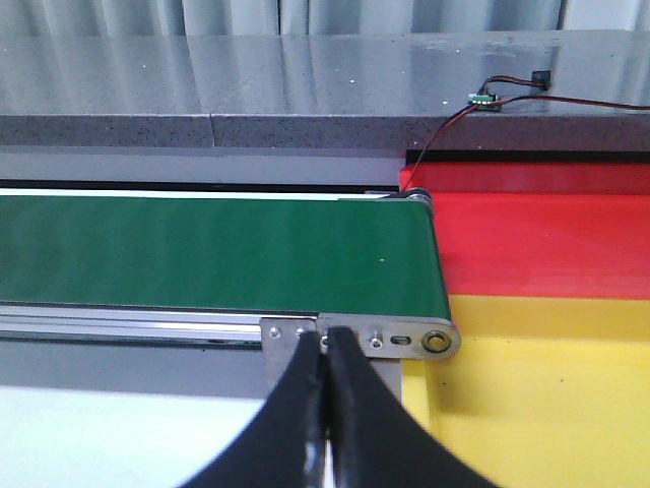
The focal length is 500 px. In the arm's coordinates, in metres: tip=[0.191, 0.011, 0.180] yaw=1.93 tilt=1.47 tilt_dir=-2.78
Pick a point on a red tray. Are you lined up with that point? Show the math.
Red tray: at (549, 233)
Going straight down, the gripper lands: below the image
Error right in the image ~ 0.208 m
Error up in the image ~ 0.350 m
Image right, in the arm's axes = (cos(yaw), sin(yaw)) = (cos(1.93), sin(1.93)) = (-0.352, 0.936)
Image up, in the arm's axes = (-sin(yaw), cos(yaw)) = (-0.936, -0.352)
Move = error right * image right + error up * image up = 0.208 * (-0.352, 0.936) + 0.350 * (-0.936, -0.352) = (-0.401, 0.071) m
New position = tip + move = (0.191, 0.011) + (-0.401, 0.071) = (-0.210, 0.082) m
Distance to move = sqrt((-0.401)**2 + 0.071**2) = 0.407 m
Lined up (within 0.02 m)? 0.407 >= 0.02, so no
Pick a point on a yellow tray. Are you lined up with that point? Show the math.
Yellow tray: at (549, 406)
Going straight down, the gripper lands: below the image
Error right in the image ~ 0.126 m
Error up in the image ~ 0.141 m
Image right, in the arm's axes = (cos(yaw), sin(yaw)) = (cos(1.93), sin(1.93)) = (-0.352, 0.936)
Image up, in the arm's axes = (-sin(yaw), cos(yaw)) = (-0.936, -0.352)
Move = error right * image right + error up * image up = 0.126 * (-0.352, 0.936) + 0.141 * (-0.936, -0.352) = (-0.176, 0.068) m
New position = tip + move = (0.191, 0.011) + (-0.176, 0.068) = (0.015, 0.079) m
Distance to move = sqrt((-0.176)**2 + 0.068**2) = 0.189 m
Lined up (within 0.02 m)? 0.189 >= 0.02, so no
